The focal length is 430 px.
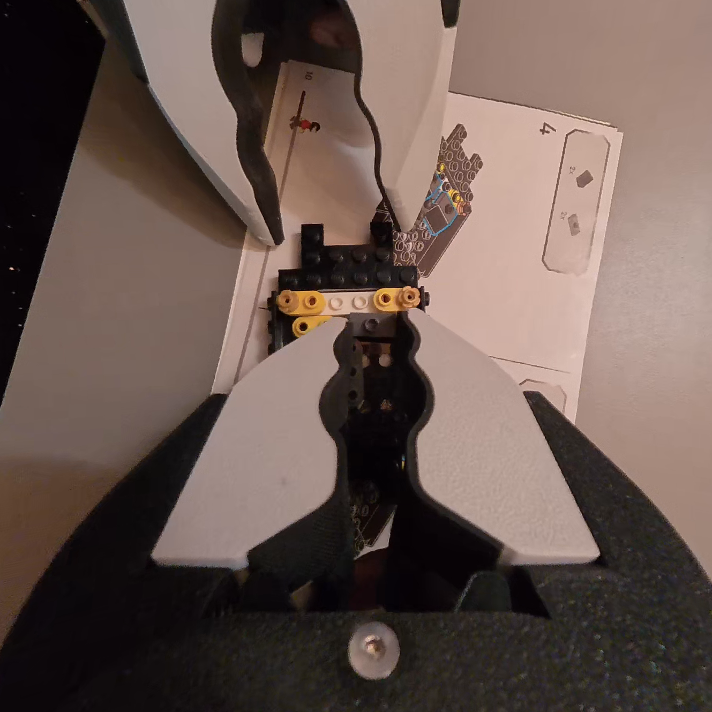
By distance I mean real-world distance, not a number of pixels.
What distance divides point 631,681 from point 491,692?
0.61 inches

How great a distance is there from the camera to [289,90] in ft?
0.531

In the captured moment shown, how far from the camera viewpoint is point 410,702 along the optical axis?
46mm

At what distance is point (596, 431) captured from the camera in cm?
15.0

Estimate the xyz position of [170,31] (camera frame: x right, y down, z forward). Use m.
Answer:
(-0.047, -0.082, 0.112)

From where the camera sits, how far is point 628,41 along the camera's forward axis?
0.517ft

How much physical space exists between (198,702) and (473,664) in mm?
30

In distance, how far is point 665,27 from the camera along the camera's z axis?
0.157 meters

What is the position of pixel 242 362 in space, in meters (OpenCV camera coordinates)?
(-0.040, 0.002, 0.157)

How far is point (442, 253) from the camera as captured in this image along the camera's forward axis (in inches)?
6.14

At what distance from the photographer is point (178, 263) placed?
0.525 feet

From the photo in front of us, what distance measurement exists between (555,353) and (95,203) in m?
0.176

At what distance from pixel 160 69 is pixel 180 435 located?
0.099m

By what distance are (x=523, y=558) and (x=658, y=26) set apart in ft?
0.671

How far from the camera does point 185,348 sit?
15.8 centimetres

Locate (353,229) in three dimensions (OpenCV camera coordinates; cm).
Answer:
(0.0, -4.6, 15.8)

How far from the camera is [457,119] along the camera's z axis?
15.9 cm
